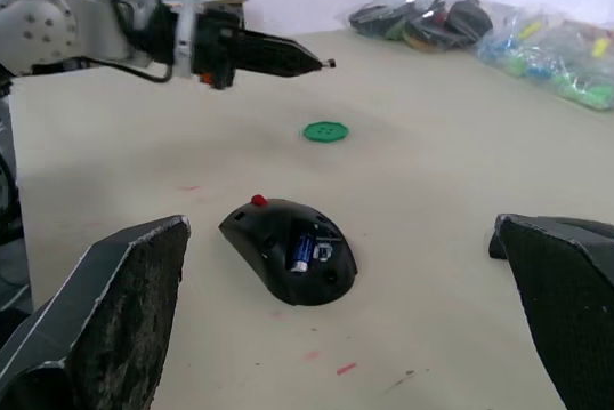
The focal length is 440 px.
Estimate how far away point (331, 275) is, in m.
0.267
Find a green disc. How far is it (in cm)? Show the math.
Location: (326, 130)
Edges: (304, 131), (347, 131)
Size in pixels = 347 - 304 = 43 px
Real size ≈ 4.7 cm
Depth = focal length * real size / size in pixels = 440 * 4.7 / 43 = 48.1 cm
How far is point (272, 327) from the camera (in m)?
0.253
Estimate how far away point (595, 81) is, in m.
0.524
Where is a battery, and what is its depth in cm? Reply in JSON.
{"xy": [304, 249], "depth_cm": 27.5}
